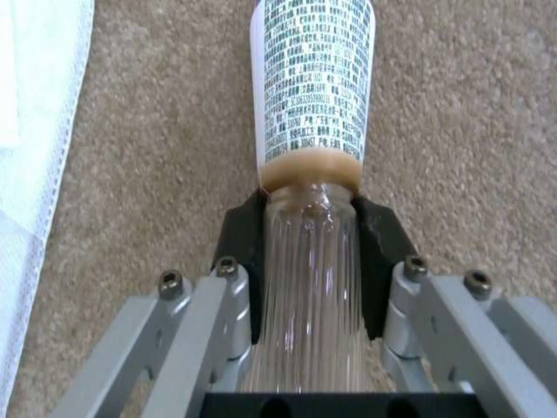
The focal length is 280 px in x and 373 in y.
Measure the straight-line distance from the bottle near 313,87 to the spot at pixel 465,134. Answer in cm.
roughly 11.7 centimeters

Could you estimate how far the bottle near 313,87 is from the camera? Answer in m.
roughly 0.111 meters

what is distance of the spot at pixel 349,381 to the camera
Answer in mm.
roughly 101 millimeters

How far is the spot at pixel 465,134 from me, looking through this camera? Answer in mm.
roughly 172 millimeters

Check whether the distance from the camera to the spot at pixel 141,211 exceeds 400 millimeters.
no

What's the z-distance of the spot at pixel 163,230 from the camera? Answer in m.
roughly 0.179 meters

